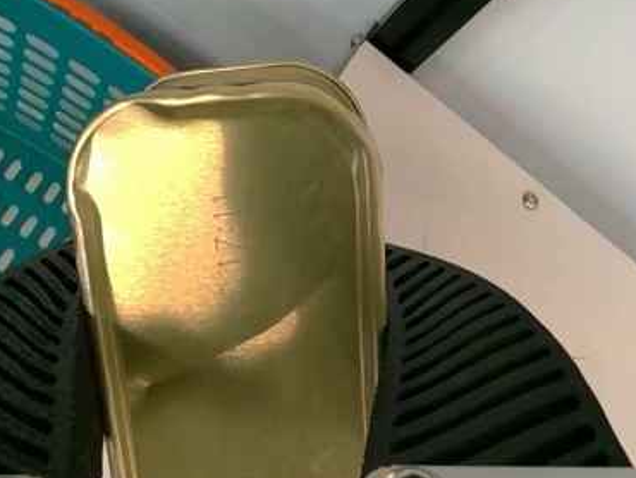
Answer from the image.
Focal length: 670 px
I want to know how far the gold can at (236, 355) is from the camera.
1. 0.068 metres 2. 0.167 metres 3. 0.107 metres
3
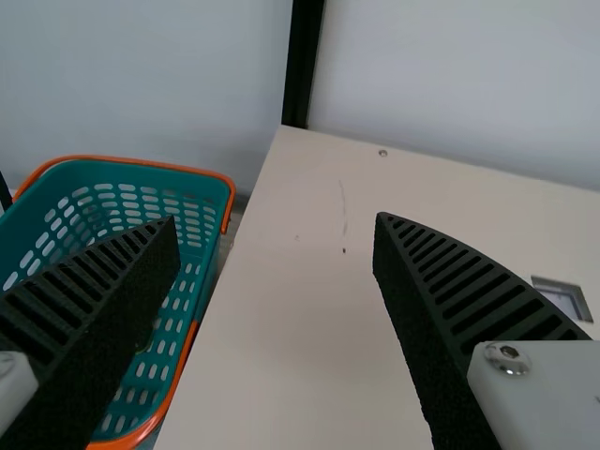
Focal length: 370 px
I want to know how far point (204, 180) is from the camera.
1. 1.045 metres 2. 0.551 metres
2
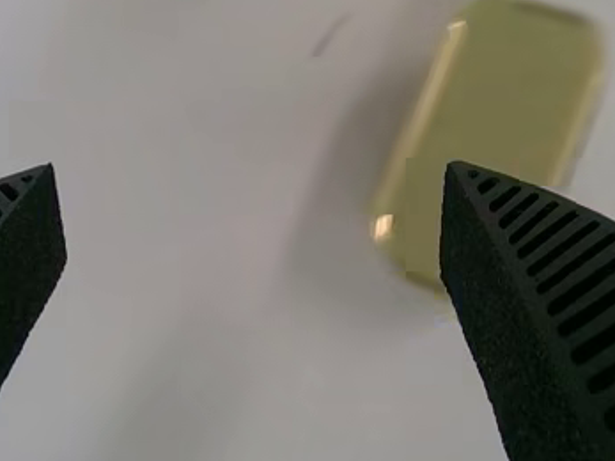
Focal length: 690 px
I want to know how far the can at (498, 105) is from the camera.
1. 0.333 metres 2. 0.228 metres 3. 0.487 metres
2
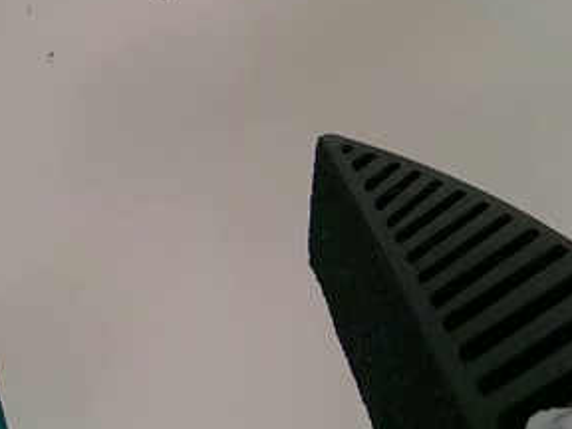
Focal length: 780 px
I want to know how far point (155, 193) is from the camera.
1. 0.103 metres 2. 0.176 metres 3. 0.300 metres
3
